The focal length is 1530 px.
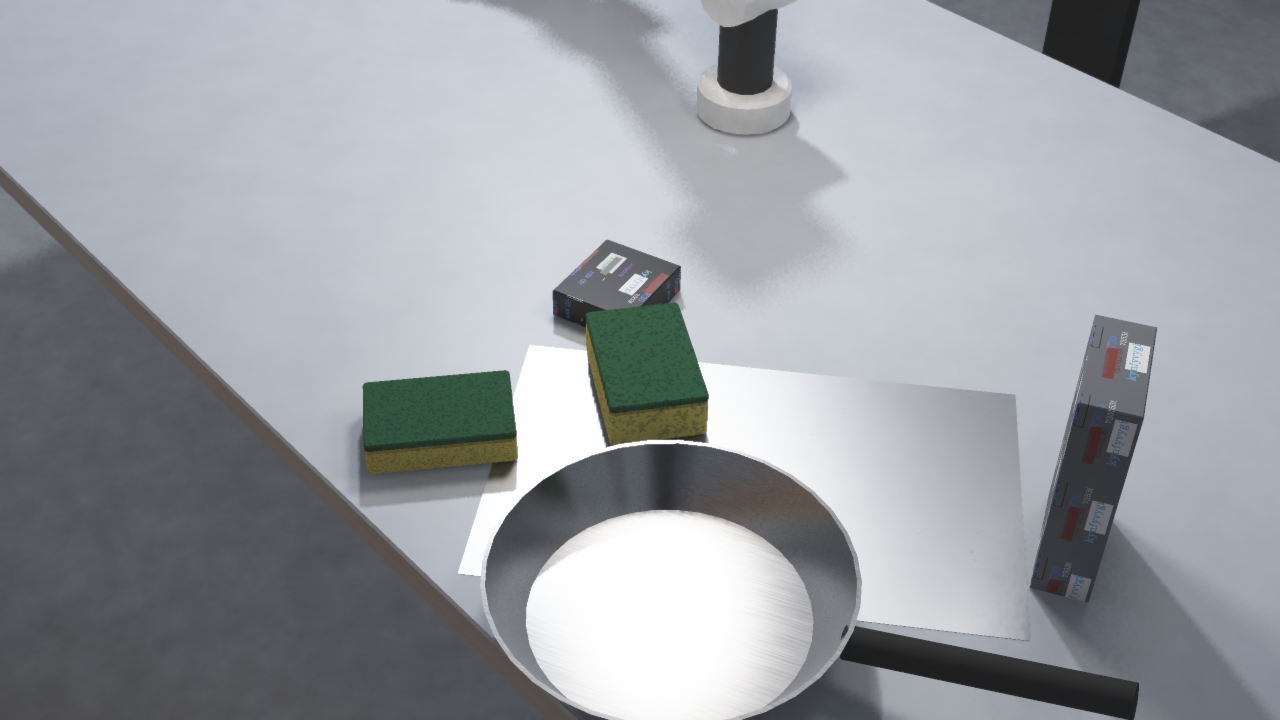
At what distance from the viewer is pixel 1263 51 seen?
3.44 meters

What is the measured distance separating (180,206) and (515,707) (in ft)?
3.16

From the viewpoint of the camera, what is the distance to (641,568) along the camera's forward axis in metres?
1.02

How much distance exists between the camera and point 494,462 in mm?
1101

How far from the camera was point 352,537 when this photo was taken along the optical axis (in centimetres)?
229.3

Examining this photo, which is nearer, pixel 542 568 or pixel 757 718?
pixel 757 718

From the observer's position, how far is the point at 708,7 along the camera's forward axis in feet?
4.55

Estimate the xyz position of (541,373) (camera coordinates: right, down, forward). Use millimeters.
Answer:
(-76, 10, 1179)

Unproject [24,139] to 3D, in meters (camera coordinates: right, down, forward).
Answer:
(-0.572, -0.205, 1.426)

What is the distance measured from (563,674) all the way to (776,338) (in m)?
0.37

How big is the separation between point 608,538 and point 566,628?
0.08 metres

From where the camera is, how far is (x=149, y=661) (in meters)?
2.11

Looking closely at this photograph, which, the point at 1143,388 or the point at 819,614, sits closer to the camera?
the point at 1143,388

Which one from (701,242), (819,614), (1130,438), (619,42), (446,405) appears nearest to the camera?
(1130,438)

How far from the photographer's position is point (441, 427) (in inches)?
42.89

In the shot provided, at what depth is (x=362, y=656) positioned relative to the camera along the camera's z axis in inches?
83.61

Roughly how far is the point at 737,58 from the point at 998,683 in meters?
0.70
